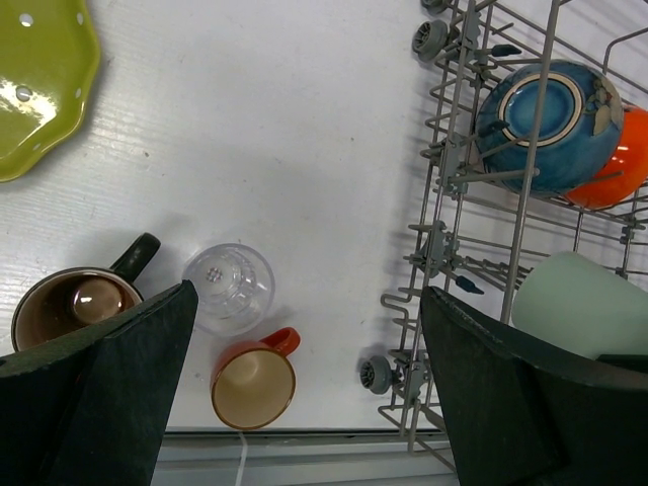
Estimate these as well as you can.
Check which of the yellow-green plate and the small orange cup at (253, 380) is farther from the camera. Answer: The small orange cup.
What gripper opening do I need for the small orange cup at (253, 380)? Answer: About 0.066 m.
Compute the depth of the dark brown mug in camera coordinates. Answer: About 0.284 m.
